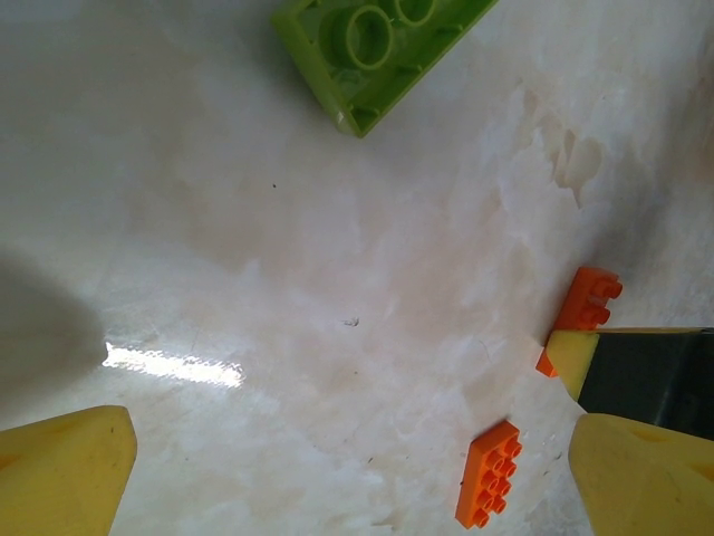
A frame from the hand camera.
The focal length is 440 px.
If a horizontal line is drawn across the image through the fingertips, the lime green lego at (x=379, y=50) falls above it.
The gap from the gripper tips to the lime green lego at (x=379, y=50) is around 86 mm.
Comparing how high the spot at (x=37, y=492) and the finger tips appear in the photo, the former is lower.
